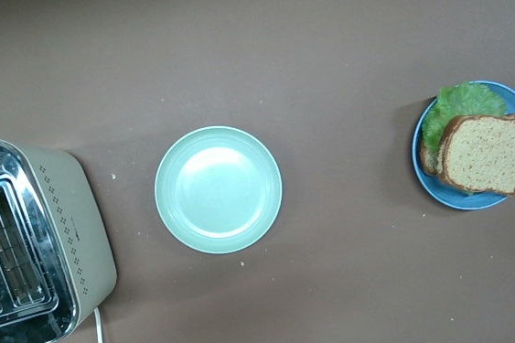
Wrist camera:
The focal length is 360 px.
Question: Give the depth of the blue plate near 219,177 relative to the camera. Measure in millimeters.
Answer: about 569 millimeters

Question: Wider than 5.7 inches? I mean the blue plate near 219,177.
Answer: yes

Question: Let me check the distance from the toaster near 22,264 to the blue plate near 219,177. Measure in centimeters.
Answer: about 30.2 centimeters

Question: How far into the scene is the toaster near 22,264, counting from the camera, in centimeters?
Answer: about 43.5 centimeters

